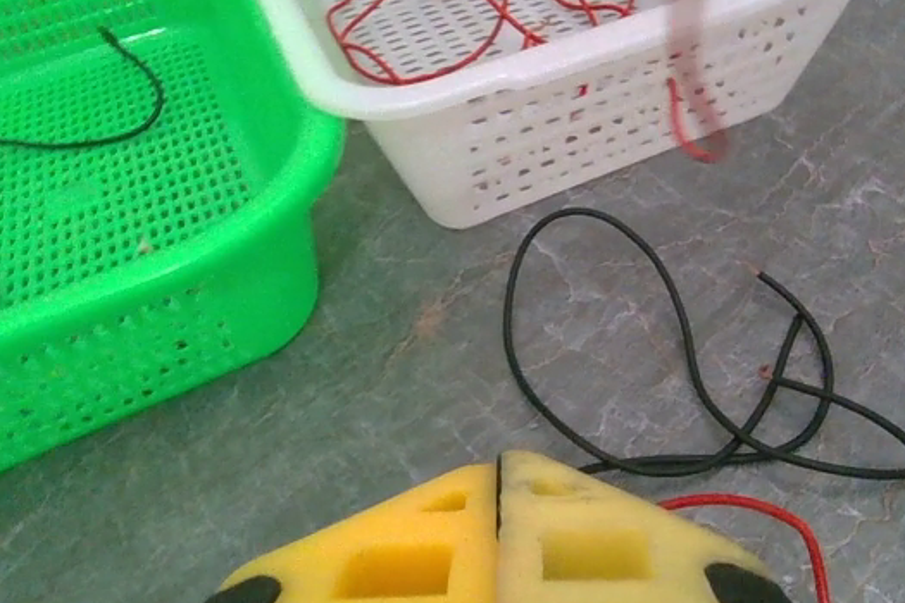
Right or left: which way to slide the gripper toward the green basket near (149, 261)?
Left.

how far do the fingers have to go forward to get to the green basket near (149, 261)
Looks like 9.5 centimeters.

